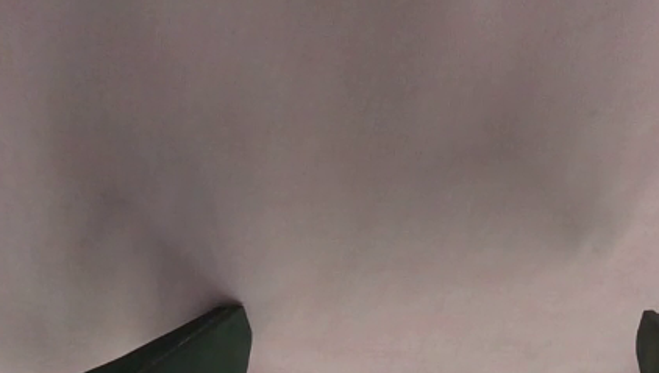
Which one is farther, camera-wise: the point at (33, 144) or the point at (372, 322)? -> When the point at (33, 144) and the point at (372, 322) are compared by camera distance, the farther is the point at (372, 322).
Estimate how far from the lens the point at (97, 345) is. -> Along the camera's viewing axis, the point at (97, 345) is 0.156 metres out.
camera to the point at (63, 239) distance pls -> The estimated depth of the point at (63, 239) from the camera is 0.140 metres.
